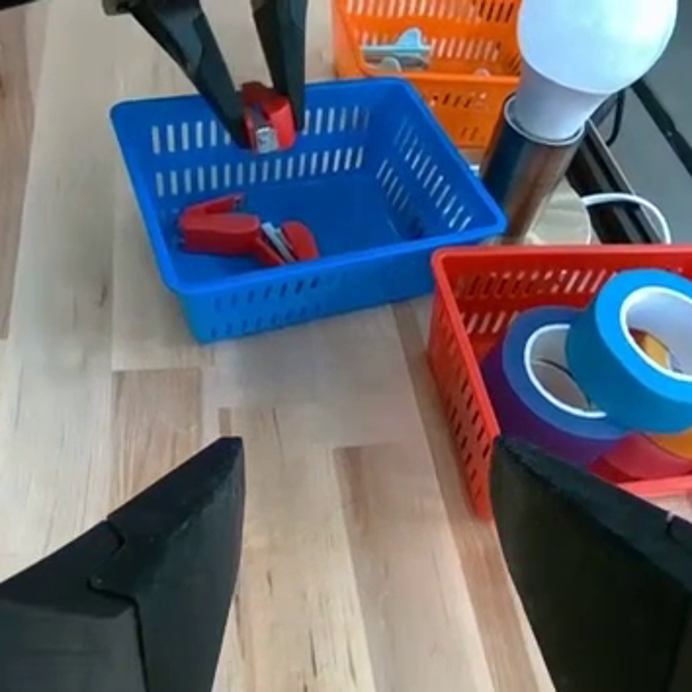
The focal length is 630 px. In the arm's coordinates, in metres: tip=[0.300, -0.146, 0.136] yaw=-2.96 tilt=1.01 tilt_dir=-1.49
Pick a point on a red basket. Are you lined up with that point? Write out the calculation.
Red basket: pixel (464, 352)
Where the gripper would land if lowered vertically: (282, 647)
Gap right in the image: about 0.059 m
Gap up in the image: about 0.093 m
Image right, in the arm's axes = (cos(yaw), sin(yaw)) = (cos(-2.96), sin(-2.96)) = (-0.984, -0.181)
Image up, in the arm's axes = (-sin(yaw), cos(yaw)) = (0.181, -0.984)
Move = gap right * image right + gap up * image up = 0.059 * (-0.984, -0.181) + 0.093 * (0.181, -0.984) = (-0.041, -0.102) m
Target = tip + move = (0.300, -0.146) + (-0.041, -0.102) = (0.259, -0.248) m
Length of the move = sqrt((-0.041)^2 + (-0.102)^2) = 0.110 m
Lined up (within 0.02 m)? 0.110 >= 0.02, so no
